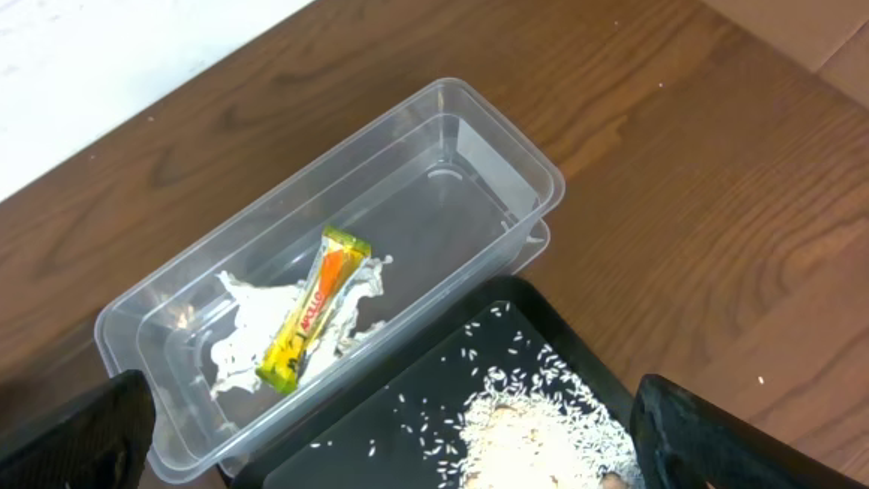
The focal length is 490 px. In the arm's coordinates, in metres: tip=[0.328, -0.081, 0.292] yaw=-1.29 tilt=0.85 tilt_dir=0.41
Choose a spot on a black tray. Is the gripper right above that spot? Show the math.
Black tray: at (305, 477)
Where the gripper would land: (447, 443)
Offset right in the image ~ -0.108 m
Offset up in the image ~ -0.024 m
Image right, in the arm's axes = (cos(yaw), sin(yaw)) = (cos(-1.29), sin(-1.29)) = (0.277, -0.961)
Image up, in the arm's axes = (-sin(yaw), cos(yaw)) = (0.961, 0.277)
Move = offset right * image right + offset up * image up = -0.108 * (0.277, -0.961) + (-0.024) * (0.961, 0.277) = (-0.053, 0.097) m
Target = tip + move = (0.328, -0.081) + (-0.053, 0.097) = (0.275, 0.016) m
Distance to move = sqrt((-0.053)**2 + 0.097**2) = 0.111 m
Lined up (within 0.02 m)? 0.111 >= 0.02, so no
